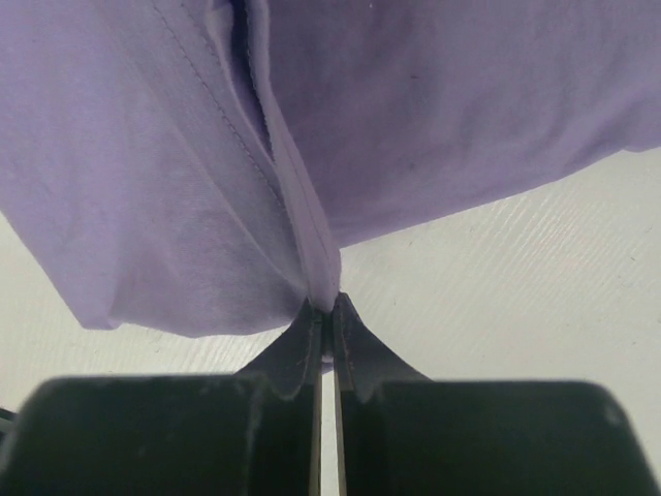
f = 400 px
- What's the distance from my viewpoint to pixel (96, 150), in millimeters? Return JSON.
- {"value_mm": 185}
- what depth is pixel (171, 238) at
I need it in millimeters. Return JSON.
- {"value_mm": 200}
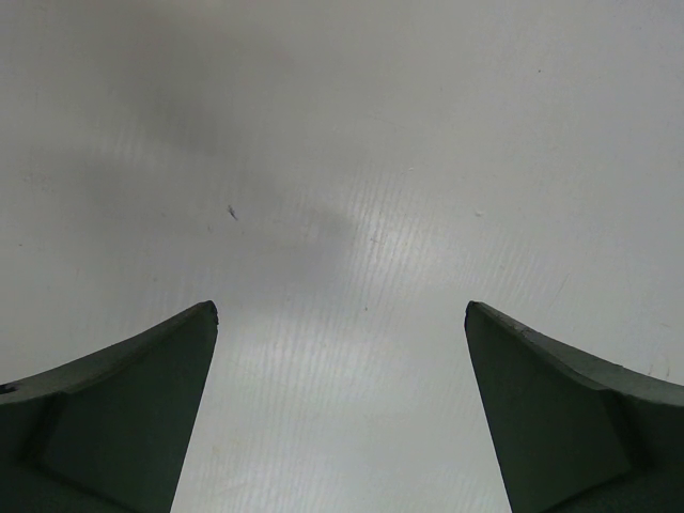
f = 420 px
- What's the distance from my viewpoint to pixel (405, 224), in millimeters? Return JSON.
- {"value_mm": 229}
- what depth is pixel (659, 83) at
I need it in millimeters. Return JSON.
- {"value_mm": 242}
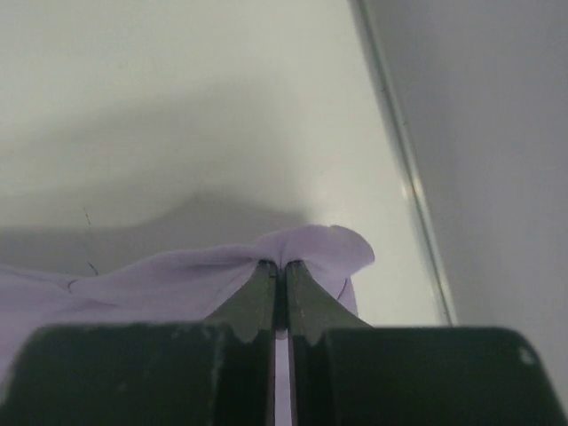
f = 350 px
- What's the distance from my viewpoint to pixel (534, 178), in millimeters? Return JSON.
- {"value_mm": 279}
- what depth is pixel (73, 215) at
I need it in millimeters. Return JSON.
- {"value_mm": 282}
